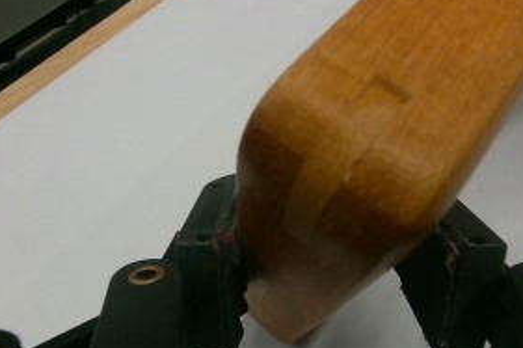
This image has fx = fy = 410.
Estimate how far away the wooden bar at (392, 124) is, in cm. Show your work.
Physical span ≈ 2.8 cm
Opposite edges: (296, 60), (468, 175)
Span in pixels = √((468 - 296)² + (175 - 60)²) = 207 px
Depth = focal length × physical span / span in pixels = 410 × 2.8 / 207 = 5.5 cm
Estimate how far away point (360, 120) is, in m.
0.052
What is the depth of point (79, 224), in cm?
20.7
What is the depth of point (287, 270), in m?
0.075
